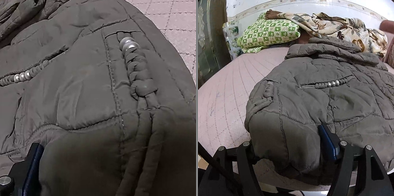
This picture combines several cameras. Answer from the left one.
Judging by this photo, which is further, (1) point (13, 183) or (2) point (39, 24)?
(2) point (39, 24)

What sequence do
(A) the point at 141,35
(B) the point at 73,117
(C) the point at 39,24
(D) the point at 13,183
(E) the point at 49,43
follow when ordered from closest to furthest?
(D) the point at 13,183 < (B) the point at 73,117 < (A) the point at 141,35 < (E) the point at 49,43 < (C) the point at 39,24

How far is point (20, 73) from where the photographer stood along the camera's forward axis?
6.89 inches

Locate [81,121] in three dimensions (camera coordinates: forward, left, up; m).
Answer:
(0.088, 0.008, -0.012)

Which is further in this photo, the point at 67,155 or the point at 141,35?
the point at 141,35

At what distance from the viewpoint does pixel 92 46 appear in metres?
0.13

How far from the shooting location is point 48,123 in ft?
0.35

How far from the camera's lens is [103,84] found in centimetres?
9.7

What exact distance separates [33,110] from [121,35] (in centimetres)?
8.8

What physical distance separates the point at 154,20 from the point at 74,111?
153 mm

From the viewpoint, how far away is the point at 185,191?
0.06 metres

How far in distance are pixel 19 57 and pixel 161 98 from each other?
193mm

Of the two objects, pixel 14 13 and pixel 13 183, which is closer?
pixel 13 183

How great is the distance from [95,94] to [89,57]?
3.7cm

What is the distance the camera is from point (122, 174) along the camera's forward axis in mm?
68

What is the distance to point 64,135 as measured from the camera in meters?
0.09

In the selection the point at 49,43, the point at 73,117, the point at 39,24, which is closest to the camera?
the point at 73,117

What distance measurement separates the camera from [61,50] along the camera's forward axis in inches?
6.47

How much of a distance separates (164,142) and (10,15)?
40.8 centimetres

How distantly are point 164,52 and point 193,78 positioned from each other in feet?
0.11

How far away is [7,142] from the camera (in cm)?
12.0

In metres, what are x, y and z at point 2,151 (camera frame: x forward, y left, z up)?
(0.117, 0.075, -0.043)

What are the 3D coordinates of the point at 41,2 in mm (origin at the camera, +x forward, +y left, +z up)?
(285, 102, 188)
